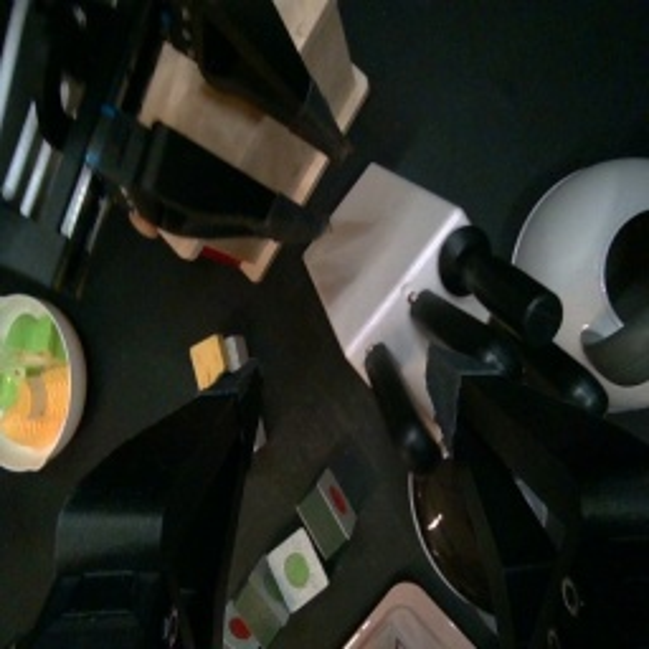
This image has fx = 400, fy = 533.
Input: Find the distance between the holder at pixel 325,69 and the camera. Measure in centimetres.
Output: Approx. 27.8 centimetres.
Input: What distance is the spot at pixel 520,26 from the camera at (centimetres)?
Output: Approx. 29.9 centimetres.
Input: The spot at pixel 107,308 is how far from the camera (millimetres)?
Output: Approx. 380 millimetres.
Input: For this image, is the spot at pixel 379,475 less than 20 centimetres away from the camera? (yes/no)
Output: No.
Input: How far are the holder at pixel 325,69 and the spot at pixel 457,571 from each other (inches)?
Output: Approx. 10.2 inches.
